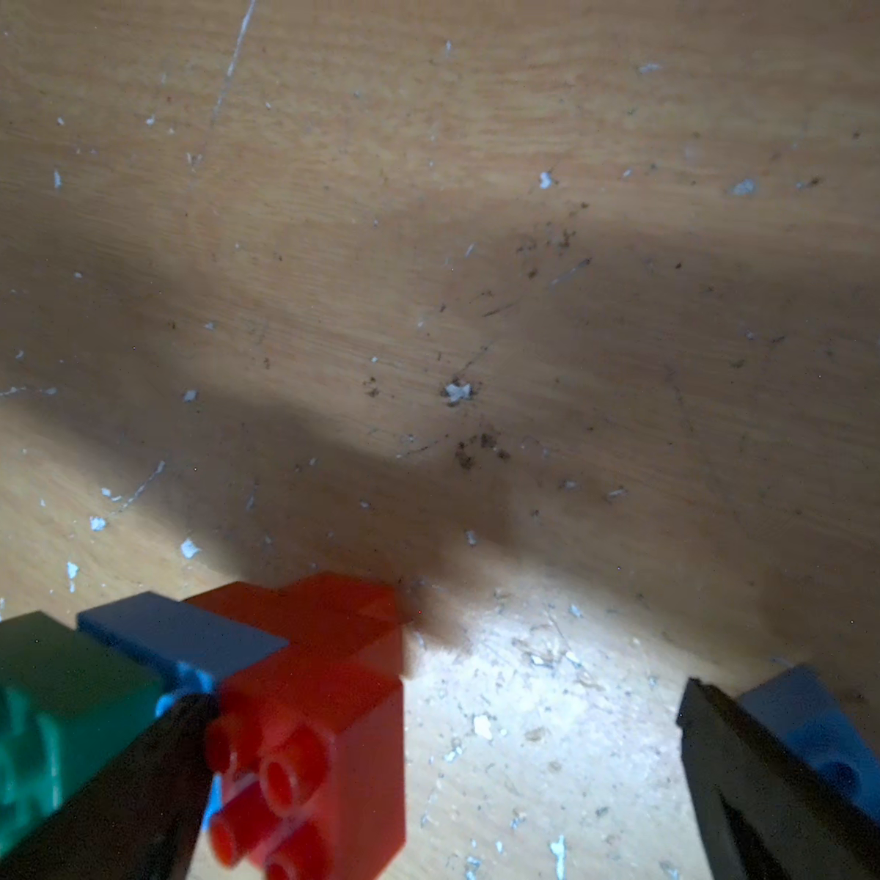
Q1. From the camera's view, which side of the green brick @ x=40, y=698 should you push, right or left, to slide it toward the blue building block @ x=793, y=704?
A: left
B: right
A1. A

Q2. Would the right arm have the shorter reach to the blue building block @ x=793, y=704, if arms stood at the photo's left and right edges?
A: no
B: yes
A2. B

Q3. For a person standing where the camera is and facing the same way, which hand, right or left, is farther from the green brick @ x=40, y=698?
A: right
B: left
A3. A

